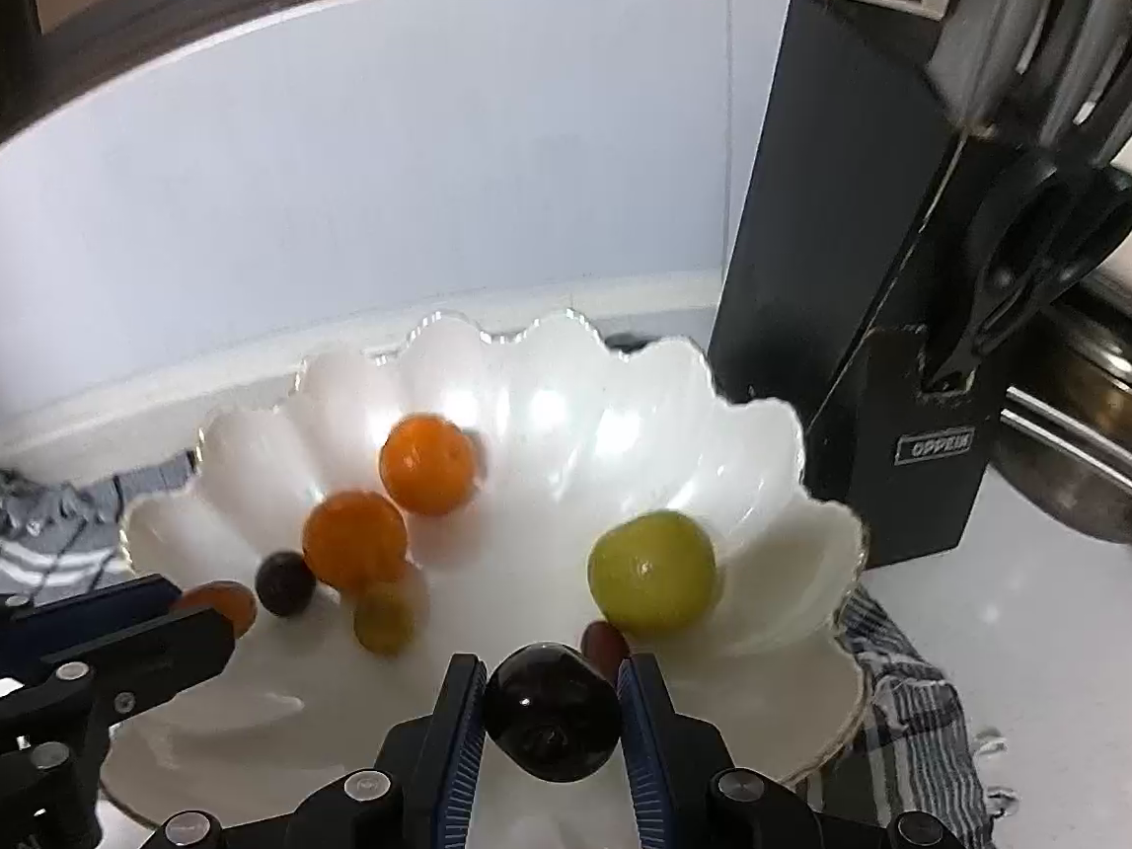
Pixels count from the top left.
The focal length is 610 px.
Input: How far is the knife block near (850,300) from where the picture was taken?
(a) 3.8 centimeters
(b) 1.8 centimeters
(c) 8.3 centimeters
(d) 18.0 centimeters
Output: d
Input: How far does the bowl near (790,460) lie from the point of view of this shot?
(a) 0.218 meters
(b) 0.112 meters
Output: a
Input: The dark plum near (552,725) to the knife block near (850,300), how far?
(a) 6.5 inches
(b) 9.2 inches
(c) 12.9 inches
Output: a
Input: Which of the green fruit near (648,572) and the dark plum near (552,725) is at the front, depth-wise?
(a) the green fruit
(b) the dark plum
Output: b
